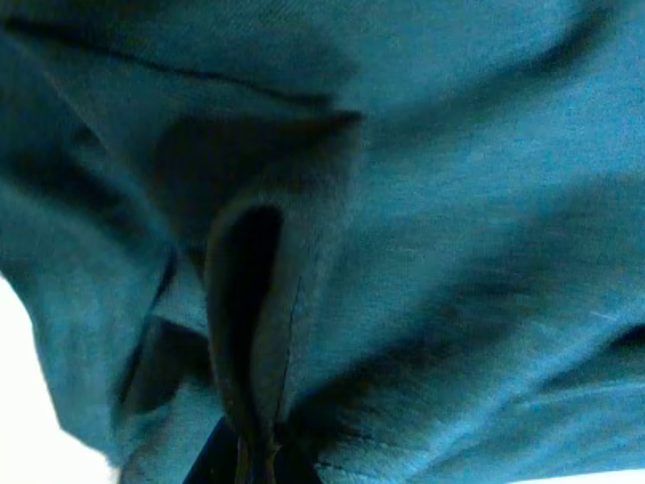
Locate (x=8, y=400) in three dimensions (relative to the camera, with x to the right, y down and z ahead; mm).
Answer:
(-124, 62, 189)

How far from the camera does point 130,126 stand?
12.1 cm

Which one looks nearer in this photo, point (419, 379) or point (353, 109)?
point (353, 109)

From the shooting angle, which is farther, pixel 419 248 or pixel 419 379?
pixel 419 379

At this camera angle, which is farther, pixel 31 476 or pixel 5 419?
pixel 31 476

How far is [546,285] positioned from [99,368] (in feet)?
0.500

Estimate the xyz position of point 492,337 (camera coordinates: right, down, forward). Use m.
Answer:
(0.057, 0.033, 0.183)

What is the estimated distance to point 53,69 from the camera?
0.109 metres

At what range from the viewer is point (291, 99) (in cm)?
12.6

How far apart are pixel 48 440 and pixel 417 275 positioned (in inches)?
6.84

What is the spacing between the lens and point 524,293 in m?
0.176

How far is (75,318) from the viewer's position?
0.517 ft

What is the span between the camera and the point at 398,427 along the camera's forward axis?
20.0 cm

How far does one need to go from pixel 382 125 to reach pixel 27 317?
0.126 metres

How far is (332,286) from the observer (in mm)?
165

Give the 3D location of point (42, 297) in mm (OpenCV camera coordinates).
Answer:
(-87, 17, 151)

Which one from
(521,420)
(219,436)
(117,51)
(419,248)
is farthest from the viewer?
(521,420)

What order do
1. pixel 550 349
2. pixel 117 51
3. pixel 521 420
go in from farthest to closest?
pixel 521 420, pixel 550 349, pixel 117 51

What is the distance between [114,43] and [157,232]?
5.3 cm

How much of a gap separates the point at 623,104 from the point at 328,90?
2.98 inches

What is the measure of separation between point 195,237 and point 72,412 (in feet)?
0.349

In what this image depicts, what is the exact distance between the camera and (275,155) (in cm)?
13.1

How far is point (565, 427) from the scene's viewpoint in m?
0.230
